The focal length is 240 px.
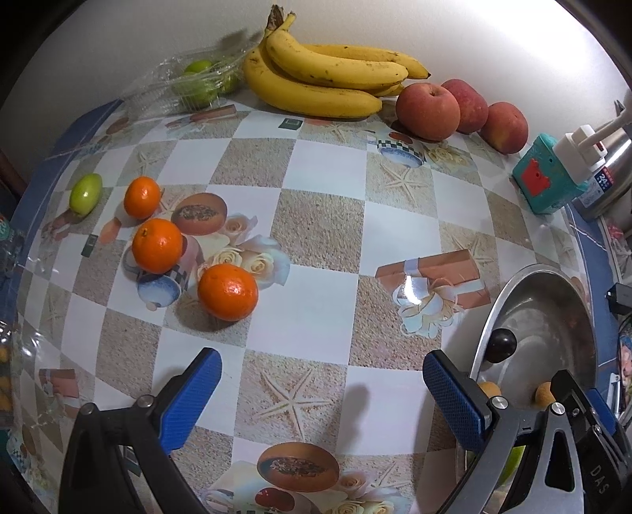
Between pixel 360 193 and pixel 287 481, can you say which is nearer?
pixel 287 481

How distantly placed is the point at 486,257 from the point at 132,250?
0.282m

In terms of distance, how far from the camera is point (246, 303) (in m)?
0.130

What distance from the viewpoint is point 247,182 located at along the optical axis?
7.23 inches

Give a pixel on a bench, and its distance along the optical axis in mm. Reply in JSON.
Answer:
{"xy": [328, 222], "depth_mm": 175}

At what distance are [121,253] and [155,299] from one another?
0.212 feet

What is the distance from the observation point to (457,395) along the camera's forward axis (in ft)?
0.244

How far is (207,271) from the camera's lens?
12.8 cm

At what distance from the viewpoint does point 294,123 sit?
212mm

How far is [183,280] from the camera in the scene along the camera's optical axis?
15.7cm

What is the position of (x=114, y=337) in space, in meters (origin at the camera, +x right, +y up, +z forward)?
(-0.162, -0.047, 0.136)

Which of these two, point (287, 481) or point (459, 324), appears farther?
point (459, 324)

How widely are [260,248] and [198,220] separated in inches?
2.40

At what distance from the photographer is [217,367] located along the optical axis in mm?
105

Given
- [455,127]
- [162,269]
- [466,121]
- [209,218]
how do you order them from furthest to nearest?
[466,121] > [455,127] > [209,218] > [162,269]

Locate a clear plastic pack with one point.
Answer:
(186, 87)

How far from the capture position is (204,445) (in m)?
0.120

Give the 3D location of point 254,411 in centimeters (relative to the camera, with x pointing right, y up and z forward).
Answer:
(-4.1, -8.3, 13.2)

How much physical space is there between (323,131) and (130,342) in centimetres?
25.3
